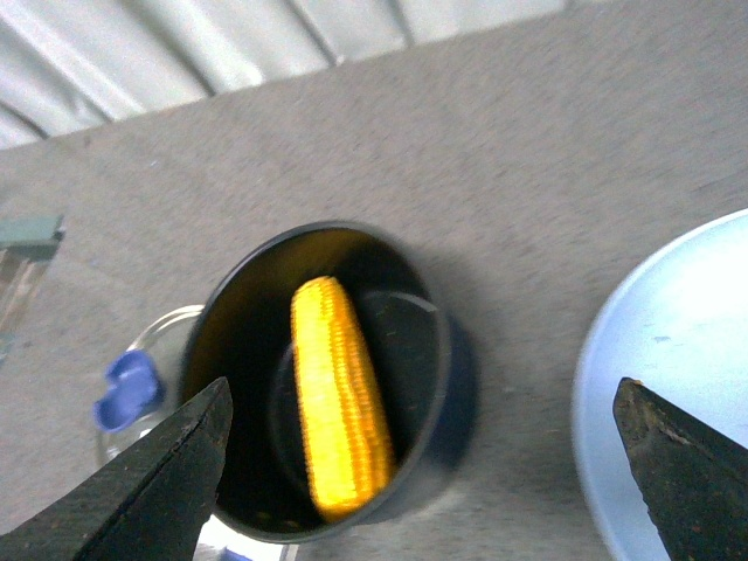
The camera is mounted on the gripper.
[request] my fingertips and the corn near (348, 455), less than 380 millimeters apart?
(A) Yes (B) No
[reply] A
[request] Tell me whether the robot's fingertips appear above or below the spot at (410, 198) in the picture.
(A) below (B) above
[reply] A
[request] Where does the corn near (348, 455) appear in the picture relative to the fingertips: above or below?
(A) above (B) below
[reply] B
